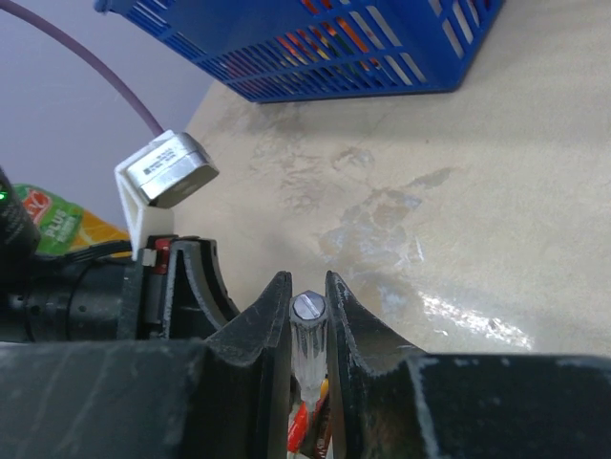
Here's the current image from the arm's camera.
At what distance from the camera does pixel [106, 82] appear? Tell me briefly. Somewhere near 62.5 cm.
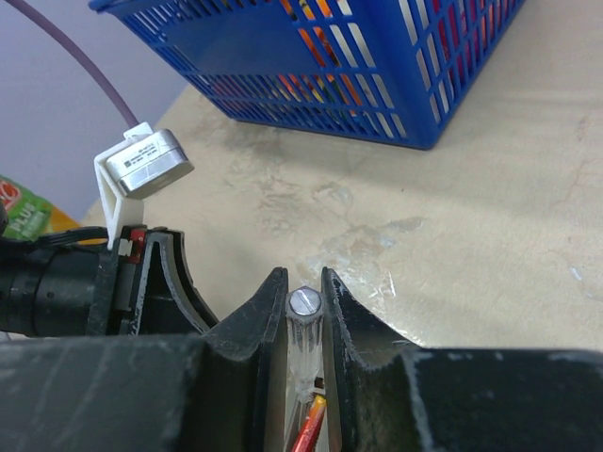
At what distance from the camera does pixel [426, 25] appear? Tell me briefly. Somewhere near 24.9 cm.
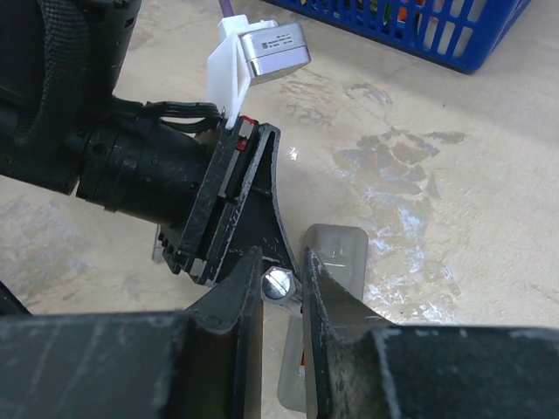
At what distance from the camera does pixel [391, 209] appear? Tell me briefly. Somewhere near 28.1 cm.
